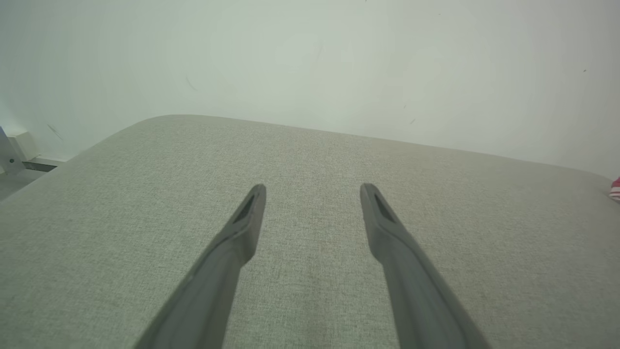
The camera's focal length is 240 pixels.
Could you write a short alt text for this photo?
Two gripper fingers reach out over a broad, plain grey-green fabric surface in front of a pale wall.
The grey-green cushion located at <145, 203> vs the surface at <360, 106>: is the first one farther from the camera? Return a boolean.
false
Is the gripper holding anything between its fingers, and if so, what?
No, nothing
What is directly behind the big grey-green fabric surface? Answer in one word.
Wall
